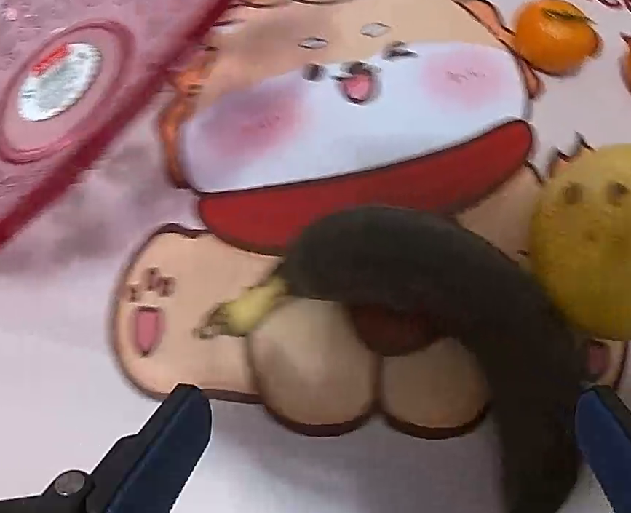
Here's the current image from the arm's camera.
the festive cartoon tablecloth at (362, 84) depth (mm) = 190
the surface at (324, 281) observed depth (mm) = 147
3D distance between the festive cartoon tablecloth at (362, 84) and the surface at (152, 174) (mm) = 101
